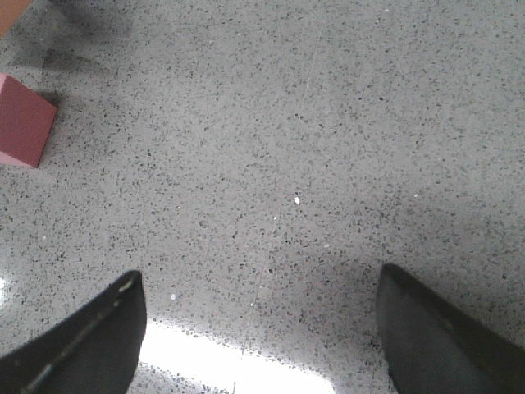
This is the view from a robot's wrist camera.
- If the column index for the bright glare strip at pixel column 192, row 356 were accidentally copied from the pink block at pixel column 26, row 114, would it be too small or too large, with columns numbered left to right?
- too small
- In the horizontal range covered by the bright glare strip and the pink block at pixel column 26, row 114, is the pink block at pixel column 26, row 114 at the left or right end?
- left
